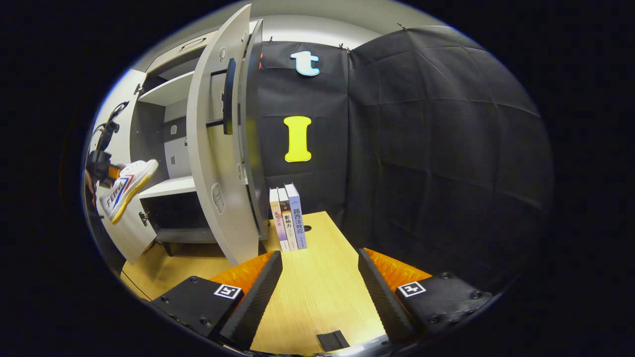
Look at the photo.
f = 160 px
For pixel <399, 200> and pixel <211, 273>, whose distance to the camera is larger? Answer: pixel <399, 200>
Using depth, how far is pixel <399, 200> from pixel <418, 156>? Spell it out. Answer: twenty-seven centimetres
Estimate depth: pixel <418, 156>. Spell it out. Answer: sixty centimetres
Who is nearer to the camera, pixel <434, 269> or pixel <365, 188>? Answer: pixel <434, 269>
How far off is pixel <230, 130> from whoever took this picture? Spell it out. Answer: eighteen centimetres
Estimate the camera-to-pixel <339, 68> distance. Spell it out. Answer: eighty-five centimetres
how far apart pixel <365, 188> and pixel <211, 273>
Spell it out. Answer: ninety-six centimetres
